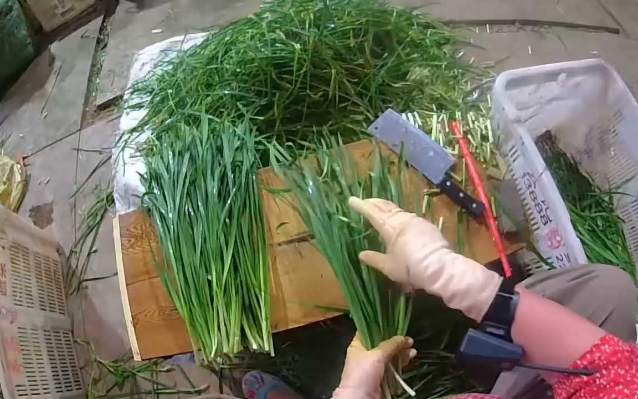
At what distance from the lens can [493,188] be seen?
613 mm

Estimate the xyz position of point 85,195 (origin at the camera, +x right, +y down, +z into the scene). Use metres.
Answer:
(-0.807, -0.015, 0.971)

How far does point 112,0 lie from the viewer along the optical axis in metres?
1.427

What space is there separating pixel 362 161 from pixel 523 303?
0.392 metres

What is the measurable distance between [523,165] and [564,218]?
0.147m

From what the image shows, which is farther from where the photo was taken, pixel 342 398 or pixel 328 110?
pixel 328 110

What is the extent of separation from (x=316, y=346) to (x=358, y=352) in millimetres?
286

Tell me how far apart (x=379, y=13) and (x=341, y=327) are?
0.786 meters

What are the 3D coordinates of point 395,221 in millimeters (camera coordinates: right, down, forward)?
(96, 27, 419)

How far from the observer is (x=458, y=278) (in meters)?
0.344

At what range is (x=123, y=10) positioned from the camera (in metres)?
1.373

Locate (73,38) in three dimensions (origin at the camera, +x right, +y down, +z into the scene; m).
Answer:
(-1.338, -0.869, 1.326)

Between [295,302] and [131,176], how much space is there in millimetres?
681

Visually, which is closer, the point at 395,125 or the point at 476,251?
the point at 476,251

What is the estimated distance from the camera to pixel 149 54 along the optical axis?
1161 mm

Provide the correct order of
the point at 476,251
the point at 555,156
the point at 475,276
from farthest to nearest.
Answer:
the point at 555,156
the point at 476,251
the point at 475,276

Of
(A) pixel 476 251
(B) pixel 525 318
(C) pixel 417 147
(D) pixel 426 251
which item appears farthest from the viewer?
(C) pixel 417 147

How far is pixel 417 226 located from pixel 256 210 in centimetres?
31.8

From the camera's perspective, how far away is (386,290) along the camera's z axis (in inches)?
19.39

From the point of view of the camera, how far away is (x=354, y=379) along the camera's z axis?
0.406 meters

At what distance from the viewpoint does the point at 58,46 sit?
1.318m

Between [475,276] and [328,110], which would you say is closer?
[475,276]

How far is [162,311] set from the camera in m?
0.574
